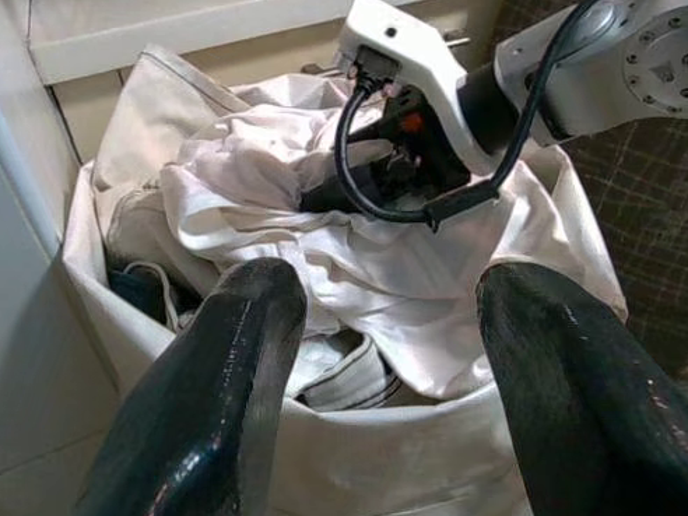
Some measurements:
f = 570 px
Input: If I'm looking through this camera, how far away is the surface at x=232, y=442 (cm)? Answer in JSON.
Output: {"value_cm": 6.2}
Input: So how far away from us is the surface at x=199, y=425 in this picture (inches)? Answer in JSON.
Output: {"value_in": 2.4}
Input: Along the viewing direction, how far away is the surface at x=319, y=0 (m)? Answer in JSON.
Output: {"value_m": 0.568}
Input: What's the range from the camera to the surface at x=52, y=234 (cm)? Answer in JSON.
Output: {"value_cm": 30.4}
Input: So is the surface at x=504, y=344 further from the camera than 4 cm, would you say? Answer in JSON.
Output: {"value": true}
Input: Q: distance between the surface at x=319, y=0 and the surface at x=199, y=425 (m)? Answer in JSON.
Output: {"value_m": 0.581}
